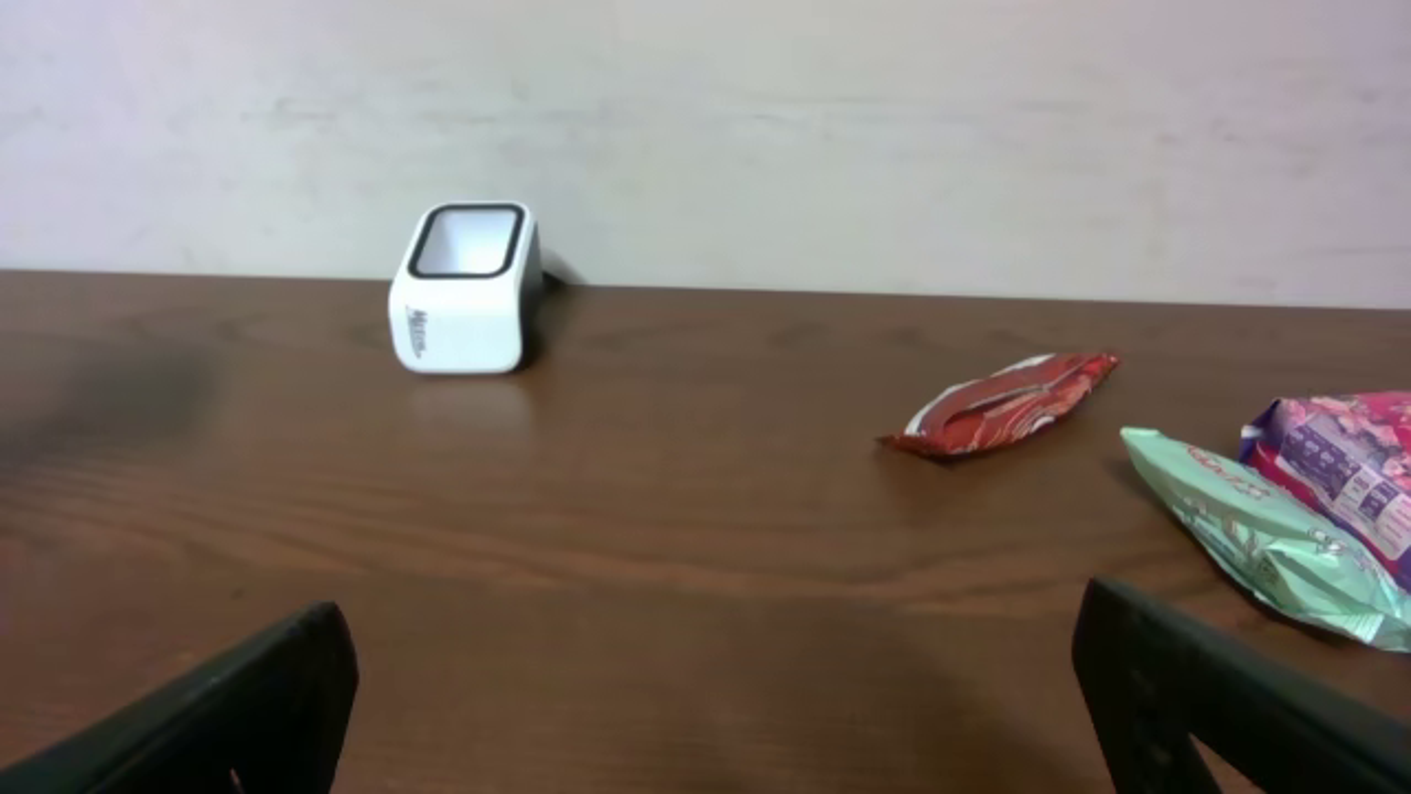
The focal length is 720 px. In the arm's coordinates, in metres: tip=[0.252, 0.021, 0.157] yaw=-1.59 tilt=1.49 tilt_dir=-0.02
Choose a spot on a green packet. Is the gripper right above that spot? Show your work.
Green packet: pixel (1295, 561)
Spot straight below the gripper: below the image
Offset right in the image ~ 0.227 m
Offset up in the image ~ 0.143 m
Image right, in the arm's axes = (cos(yaw), sin(yaw)) = (cos(-1.59), sin(-1.59)) = (-0.019, -1.000)
Image up, in the arm's axes = (-sin(yaw), cos(yaw)) = (1.000, -0.019)
Move = offset right * image right + offset up * image up = 0.227 * (-0.019, -1.000) + 0.143 * (1.000, -0.019) = (0.139, -0.230) m
New position = tip + move = (0.252, 0.021) + (0.139, -0.230) = (0.391, -0.209) m
Length of the move = sqrt(0.139**2 + (-0.230)**2) = 0.269 m
Lined up (within 0.02 m)? 0.269 >= 0.02, so no
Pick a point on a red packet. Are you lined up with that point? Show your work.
Red packet: pixel (997, 409)
Spot straight below the gripper: below the image
Offset right in the image ~ 0.166 m
Offset up in the image ~ 0.284 m
Image right, in the arm's axes = (cos(yaw), sin(yaw)) = (cos(-1.59), sin(-1.59)) = (-0.019, -1.000)
Image up, in the arm's axes = (-sin(yaw), cos(yaw)) = (1.000, -0.019)
Move = offset right * image right + offset up * image up = 0.166 * (-0.019, -1.000) + 0.284 * (1.000, -0.019) = (0.281, -0.171) m
New position = tip + move = (0.252, 0.021) + (0.281, -0.171) = (0.533, -0.150) m
Length of the move = sqrt(0.281**2 + (-0.171)**2) = 0.329 m
Lined up (within 0.02 m)? 0.329 >= 0.02, so no
